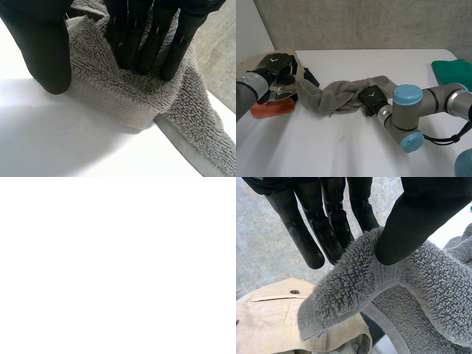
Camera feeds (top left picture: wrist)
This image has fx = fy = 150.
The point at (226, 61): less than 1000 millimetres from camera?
Yes.
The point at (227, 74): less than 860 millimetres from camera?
Yes.
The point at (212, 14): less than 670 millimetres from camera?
Yes.
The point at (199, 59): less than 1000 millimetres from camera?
Yes.
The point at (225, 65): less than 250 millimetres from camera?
No.
